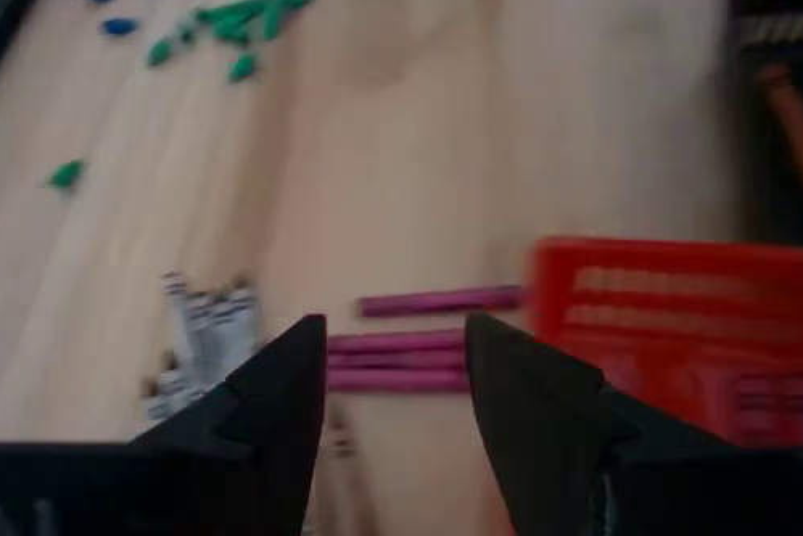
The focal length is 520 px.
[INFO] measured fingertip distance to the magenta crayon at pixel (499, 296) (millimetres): 130
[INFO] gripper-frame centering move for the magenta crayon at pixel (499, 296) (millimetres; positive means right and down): 52, 41
